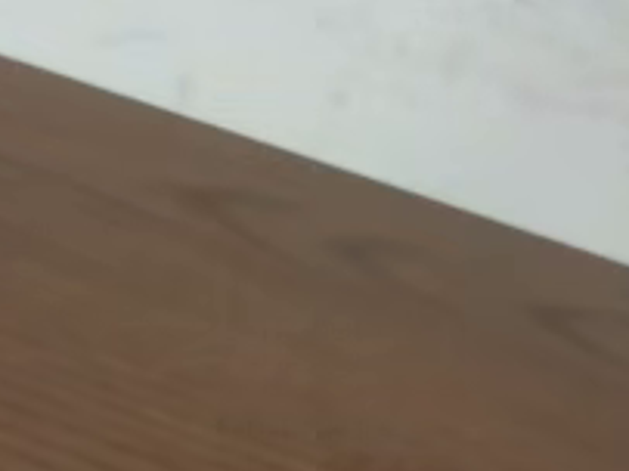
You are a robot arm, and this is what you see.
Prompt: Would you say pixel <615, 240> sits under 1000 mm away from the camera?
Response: yep

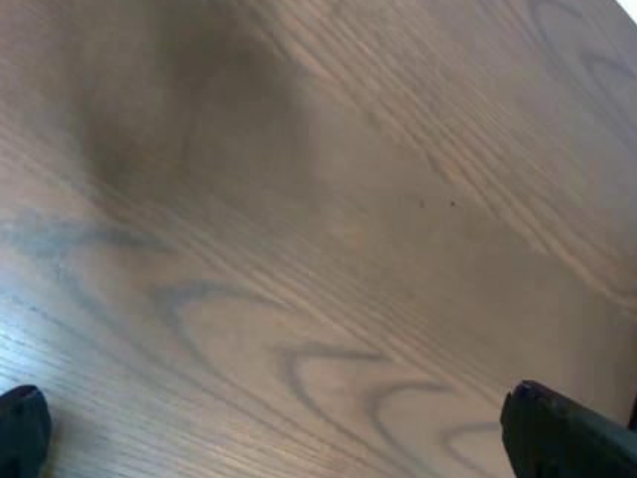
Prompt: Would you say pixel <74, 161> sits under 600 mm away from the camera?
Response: yep

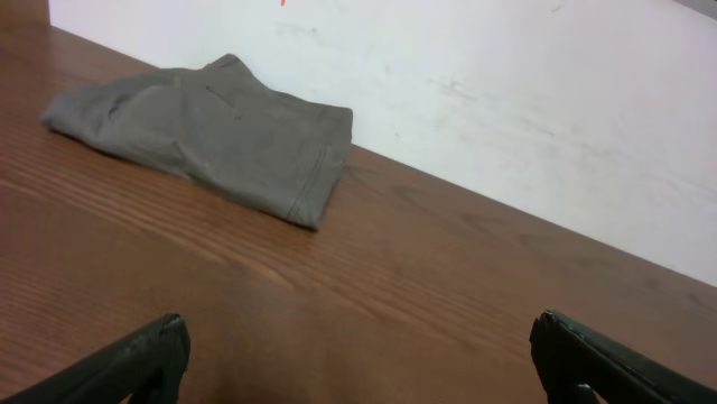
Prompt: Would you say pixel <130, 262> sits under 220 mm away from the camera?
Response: nope

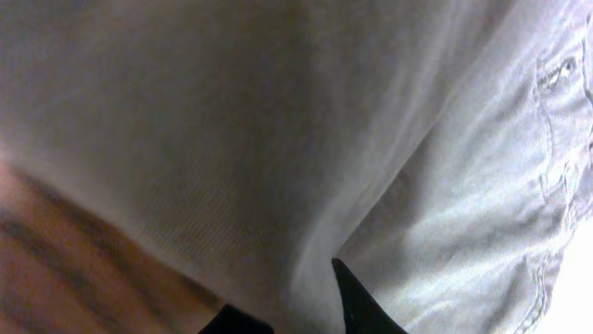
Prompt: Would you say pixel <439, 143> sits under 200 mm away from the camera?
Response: yep

